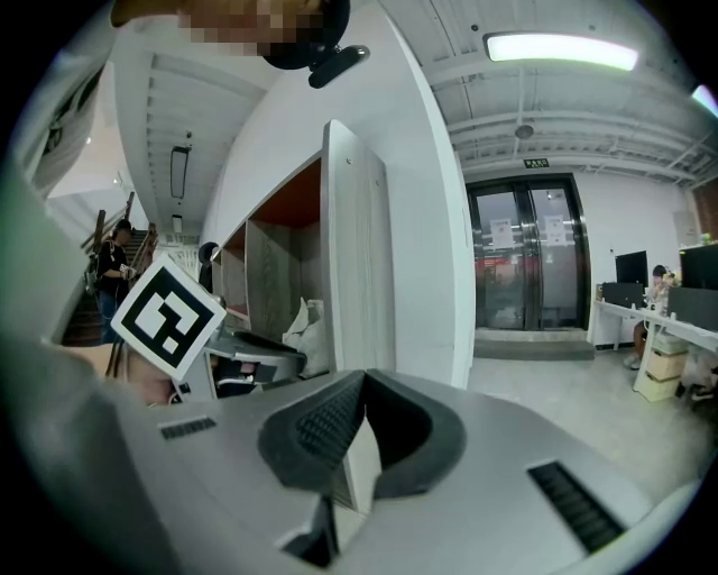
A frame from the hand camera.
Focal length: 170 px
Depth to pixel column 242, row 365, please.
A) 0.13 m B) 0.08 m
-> A
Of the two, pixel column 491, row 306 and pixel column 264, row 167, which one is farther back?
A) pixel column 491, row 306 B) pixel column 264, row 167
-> A
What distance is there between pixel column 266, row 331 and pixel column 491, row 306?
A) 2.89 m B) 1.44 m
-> A
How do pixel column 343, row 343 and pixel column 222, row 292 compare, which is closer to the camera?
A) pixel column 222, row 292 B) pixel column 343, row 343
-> B
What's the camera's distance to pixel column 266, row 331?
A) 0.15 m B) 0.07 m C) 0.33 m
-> C
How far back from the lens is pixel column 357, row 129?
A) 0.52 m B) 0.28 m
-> B
